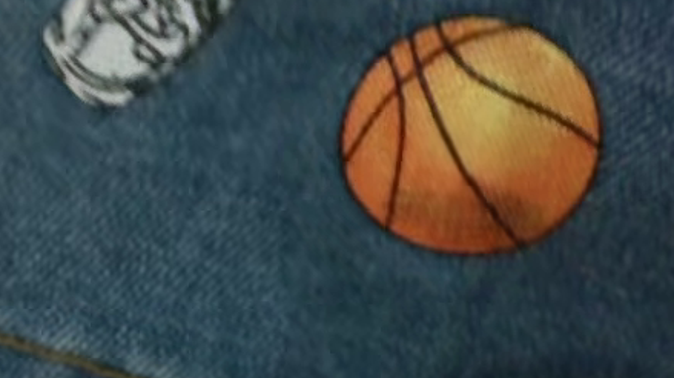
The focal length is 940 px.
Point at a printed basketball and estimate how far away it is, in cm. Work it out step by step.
Position in the image: (473, 126)
Edge pixels: (349, 105), (595, 167)
Size in pixels = sqrt((595 - 349)^2 + (167 - 105)^2) = 254 px
Actual size ≈ 2.8 cm
Depth = focal length * actual size / size in pixels = 940 * 2.8 / 254 = 10.4 cm
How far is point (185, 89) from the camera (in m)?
0.106
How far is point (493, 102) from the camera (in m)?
0.105
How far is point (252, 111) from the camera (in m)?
0.108
